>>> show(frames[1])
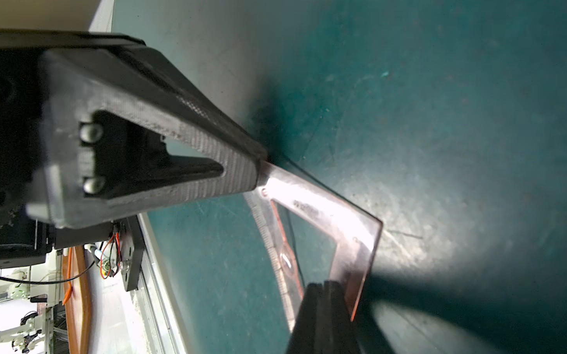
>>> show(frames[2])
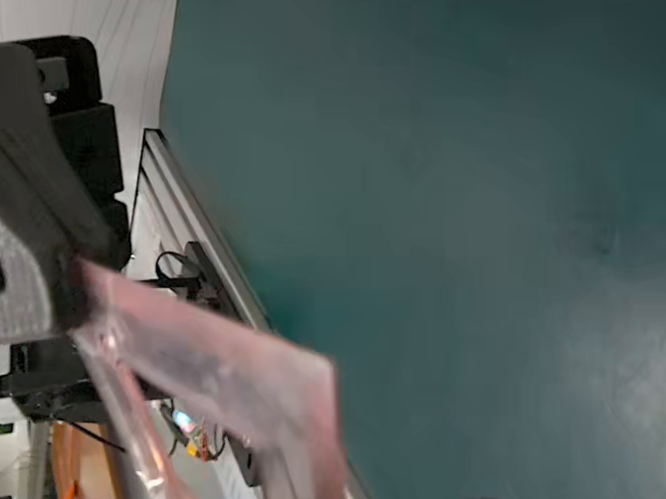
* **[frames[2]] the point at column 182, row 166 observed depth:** 56 centimetres
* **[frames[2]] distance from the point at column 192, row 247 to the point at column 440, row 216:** 27 centimetres
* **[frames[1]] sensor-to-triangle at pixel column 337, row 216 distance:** 10 centimetres
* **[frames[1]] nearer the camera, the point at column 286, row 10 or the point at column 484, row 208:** The point at column 484, row 208
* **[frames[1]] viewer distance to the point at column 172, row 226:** 22 centimetres
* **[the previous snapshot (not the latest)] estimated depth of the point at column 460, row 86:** 7 centimetres
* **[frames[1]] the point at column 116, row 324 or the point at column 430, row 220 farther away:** The point at column 116, row 324
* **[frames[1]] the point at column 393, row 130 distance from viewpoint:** 8 centimetres
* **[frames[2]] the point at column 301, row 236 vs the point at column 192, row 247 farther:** The point at column 192, row 247
